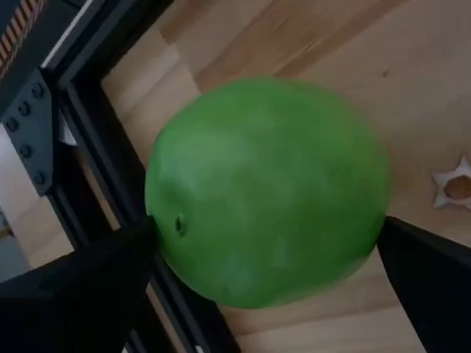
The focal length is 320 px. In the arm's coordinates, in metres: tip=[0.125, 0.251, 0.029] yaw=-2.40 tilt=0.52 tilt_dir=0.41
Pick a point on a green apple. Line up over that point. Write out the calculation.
Green apple: pixel (266, 191)
Spot straight below the gripper: (274, 234)
Error right in the image ~ 0.006 m (measured parallel to the ground, though from here the point appears left of the landing spot)
Error up in the image ~ 0.020 m
Image right, in the arm's axes = (cos(yaw), sin(yaw)) = (cos(-2.40), sin(-2.40)) = (-0.737, -0.675)
Image up, in the arm's axes = (-sin(yaw), cos(yaw)) = (0.675, -0.737)
Move = error right * image right + error up * image up = 0.006 * (-0.737, -0.675) + 0.020 * (0.675, -0.737) = (0.009, -0.019) m
Target = tip + move = (0.125, 0.251) + (0.009, -0.019) = (0.134, 0.232) m
Length of the move = sqrt(0.009**2 + (-0.019)**2) = 0.021 m
Lined up before moving (within 0.02 m)? 0.021 >= 0.02, so no
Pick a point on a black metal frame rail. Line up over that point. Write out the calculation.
Black metal frame rail: pixel (102, 145)
Spot straight below the gripper: (274, 234)
Error right in the image ~ -0.126 m
Error up in the image ~ 0.024 m
Image right, in the arm's axes = (cos(yaw), sin(yaw)) = (cos(-2.40), sin(-2.40)) = (-0.737, -0.675)
Image up, in the arm's axes = (-sin(yaw), cos(yaw)) = (0.675, -0.737)
Move = error right * image right + error up * image up = -0.126 * (-0.737, -0.675) + 0.024 * (0.675, -0.737) = (0.109, 0.067) m
Target = tip + move = (0.125, 0.251) + (0.109, 0.067) = (0.234, 0.318) m
Length of the move = sqrt(0.109**2 + 0.067**2) = 0.128 m
Lined up before moving (within 0.02 m)? 0.128 >= 0.02, so no
